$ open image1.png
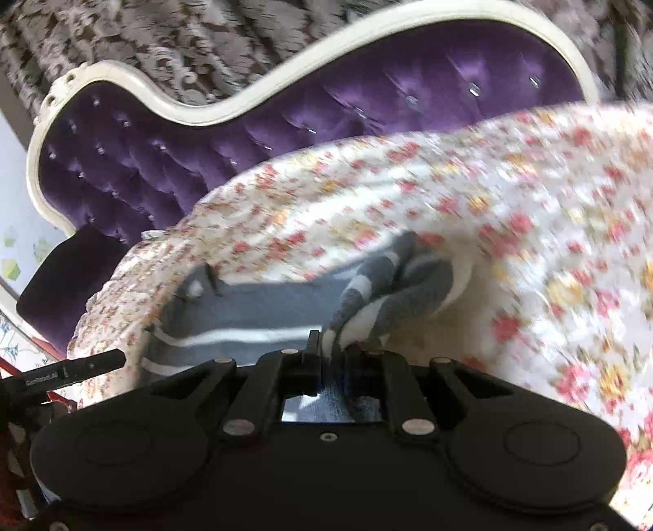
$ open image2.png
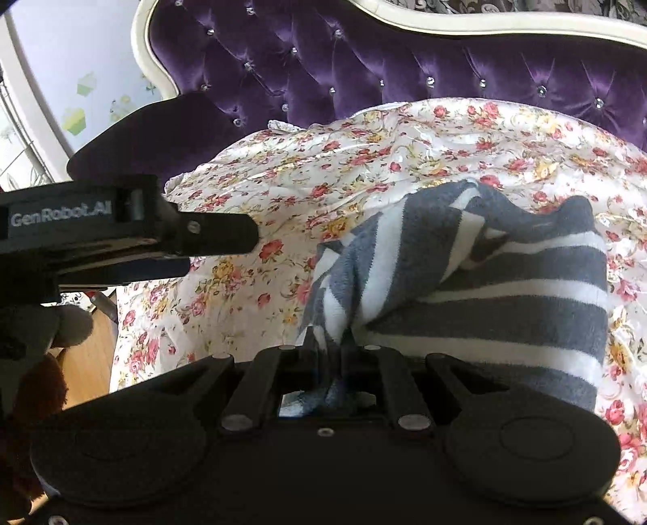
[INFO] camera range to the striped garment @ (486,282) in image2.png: 140 millimetres.
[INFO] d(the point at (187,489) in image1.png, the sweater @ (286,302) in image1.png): 235 millimetres.
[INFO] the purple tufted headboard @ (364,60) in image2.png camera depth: 436 millimetres.
